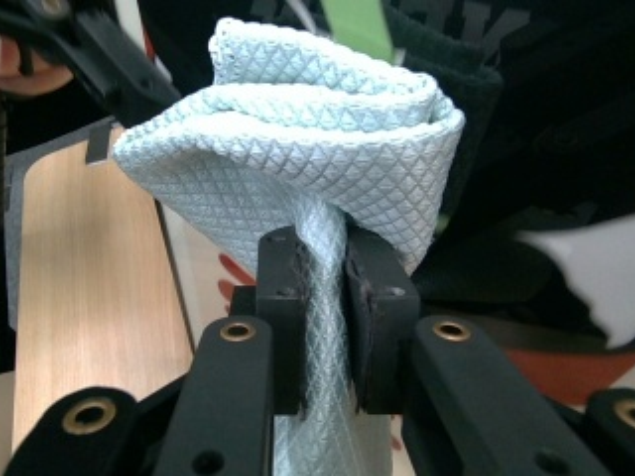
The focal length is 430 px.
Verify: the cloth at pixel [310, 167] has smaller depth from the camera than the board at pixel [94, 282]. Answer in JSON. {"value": true}
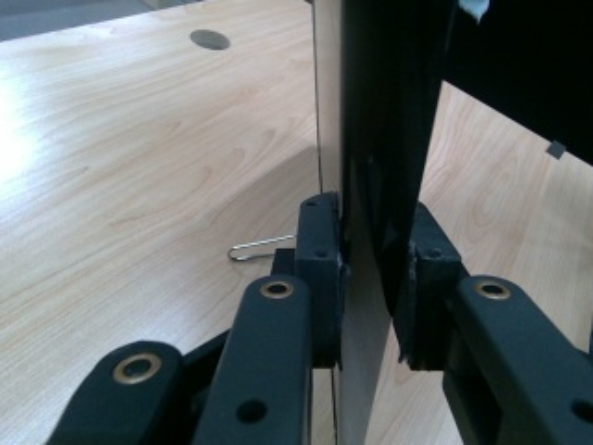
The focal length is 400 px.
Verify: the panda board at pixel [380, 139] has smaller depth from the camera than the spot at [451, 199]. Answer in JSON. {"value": true}
